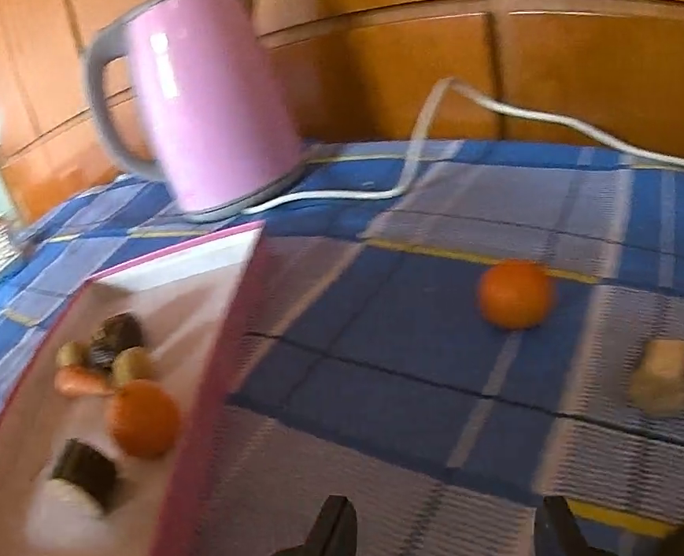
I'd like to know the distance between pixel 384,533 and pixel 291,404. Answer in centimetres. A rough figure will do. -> 9 cm
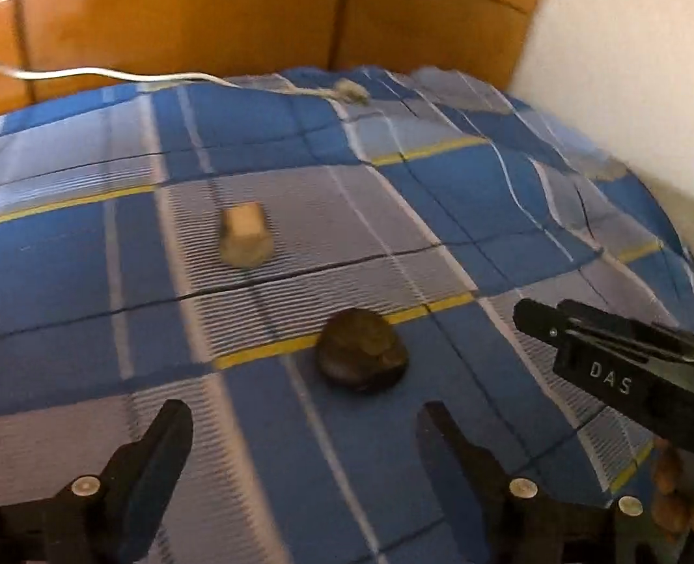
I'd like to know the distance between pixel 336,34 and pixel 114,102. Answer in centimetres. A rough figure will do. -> 29 cm
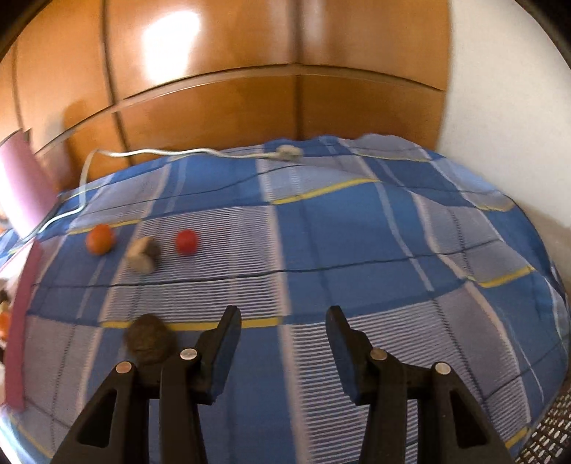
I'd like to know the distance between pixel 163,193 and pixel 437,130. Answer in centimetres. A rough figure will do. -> 63 cm
